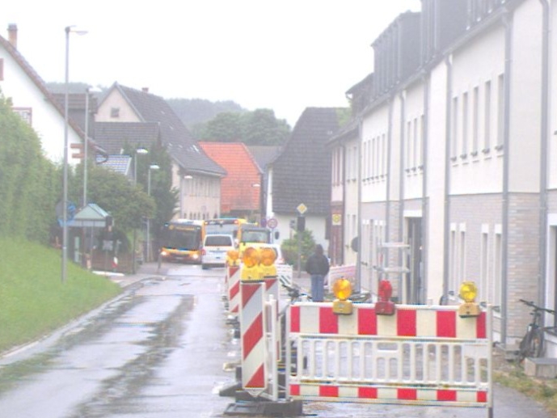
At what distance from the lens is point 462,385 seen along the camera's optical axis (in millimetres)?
26161

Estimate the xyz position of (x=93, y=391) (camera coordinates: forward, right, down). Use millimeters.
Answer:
(26729, -1793, 1752)

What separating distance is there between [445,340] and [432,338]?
8.2 inches

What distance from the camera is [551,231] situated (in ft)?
156

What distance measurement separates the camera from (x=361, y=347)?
26.6 m

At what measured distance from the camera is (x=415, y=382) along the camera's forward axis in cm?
2628

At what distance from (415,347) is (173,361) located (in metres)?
2.41

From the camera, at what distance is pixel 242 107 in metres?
26.7

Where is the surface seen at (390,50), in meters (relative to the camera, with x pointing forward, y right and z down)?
(25.20, 1.01, -1.43)

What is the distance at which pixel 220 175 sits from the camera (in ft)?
88.2

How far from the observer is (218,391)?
26660mm

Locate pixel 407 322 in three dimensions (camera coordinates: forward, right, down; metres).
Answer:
(26.33, 1.23, 1.07)

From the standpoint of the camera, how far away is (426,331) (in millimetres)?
26155

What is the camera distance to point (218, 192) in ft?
88.7

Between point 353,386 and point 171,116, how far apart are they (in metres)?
3.10
